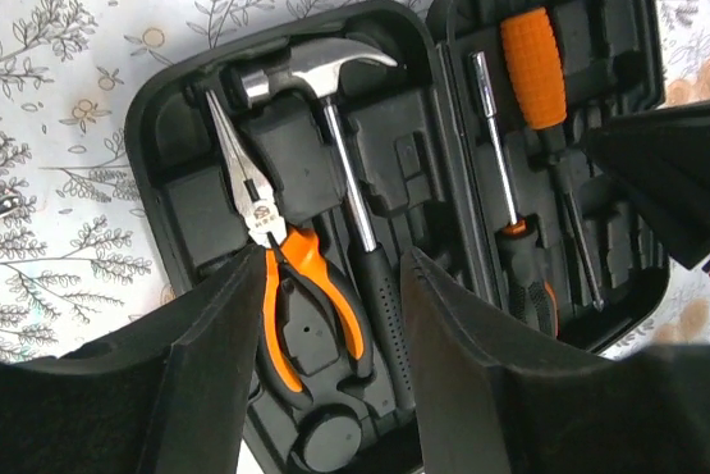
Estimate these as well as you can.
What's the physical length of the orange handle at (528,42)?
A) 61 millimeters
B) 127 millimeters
A
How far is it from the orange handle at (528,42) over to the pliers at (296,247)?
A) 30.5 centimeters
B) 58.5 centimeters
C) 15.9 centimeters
C
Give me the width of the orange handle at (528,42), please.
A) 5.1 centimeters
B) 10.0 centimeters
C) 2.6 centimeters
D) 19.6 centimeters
C
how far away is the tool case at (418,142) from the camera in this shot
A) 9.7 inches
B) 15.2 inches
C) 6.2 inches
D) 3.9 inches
A
